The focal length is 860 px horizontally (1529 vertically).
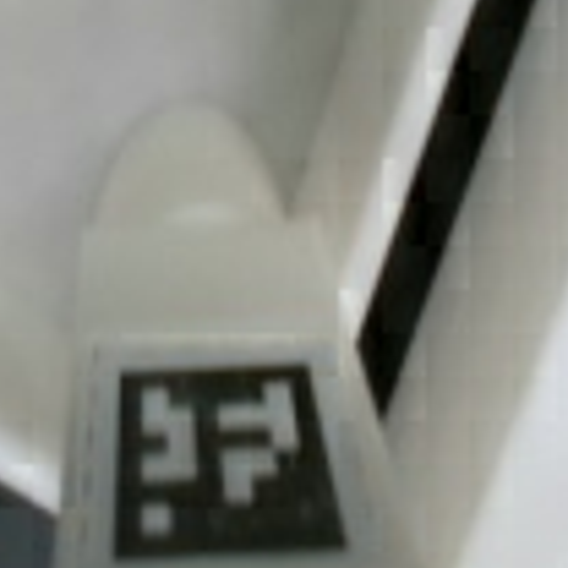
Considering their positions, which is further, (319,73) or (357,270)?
(319,73)

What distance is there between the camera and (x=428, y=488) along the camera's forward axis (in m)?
0.133

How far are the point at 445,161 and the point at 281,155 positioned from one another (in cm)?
2.8

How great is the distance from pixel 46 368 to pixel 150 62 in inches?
1.23

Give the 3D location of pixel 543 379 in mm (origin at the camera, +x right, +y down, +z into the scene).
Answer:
(34, 7, 122)

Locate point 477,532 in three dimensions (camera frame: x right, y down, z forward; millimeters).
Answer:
(27, 19, 125)

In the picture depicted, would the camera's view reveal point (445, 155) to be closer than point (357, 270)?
No

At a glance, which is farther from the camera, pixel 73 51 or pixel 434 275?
pixel 434 275

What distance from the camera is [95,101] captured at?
13.3 centimetres

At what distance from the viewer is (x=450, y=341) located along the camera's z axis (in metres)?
0.138

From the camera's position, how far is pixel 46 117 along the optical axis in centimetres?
13.2

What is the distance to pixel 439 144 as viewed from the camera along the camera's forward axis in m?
0.146

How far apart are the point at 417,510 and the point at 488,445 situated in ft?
0.045

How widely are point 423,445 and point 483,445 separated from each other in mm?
13

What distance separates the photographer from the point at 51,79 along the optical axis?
131 millimetres

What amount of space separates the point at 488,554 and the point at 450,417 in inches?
0.51

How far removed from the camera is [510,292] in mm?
128

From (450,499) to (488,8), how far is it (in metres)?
0.045

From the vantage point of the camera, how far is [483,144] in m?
0.148

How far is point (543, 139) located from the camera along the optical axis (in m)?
0.130

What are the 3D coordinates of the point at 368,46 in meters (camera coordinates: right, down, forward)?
(0.012, -0.020, 0.129)
